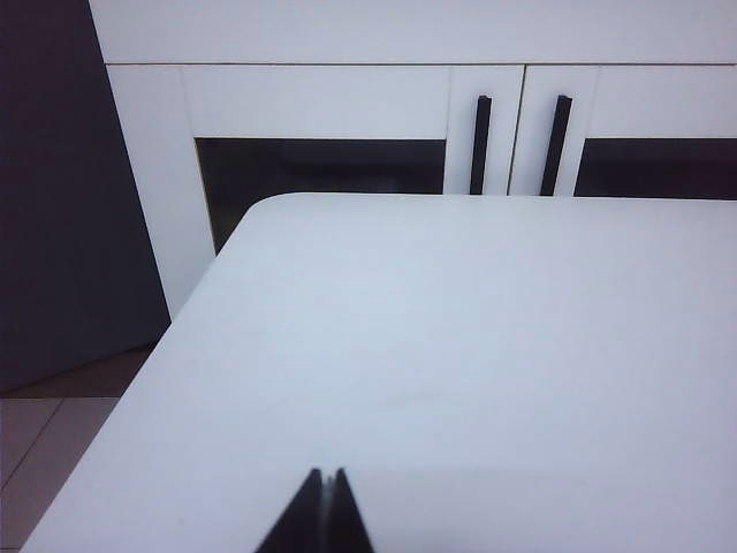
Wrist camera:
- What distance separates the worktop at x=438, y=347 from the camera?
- around 312 mm
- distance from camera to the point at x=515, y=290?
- around 366 mm
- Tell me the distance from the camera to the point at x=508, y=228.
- around 452 mm
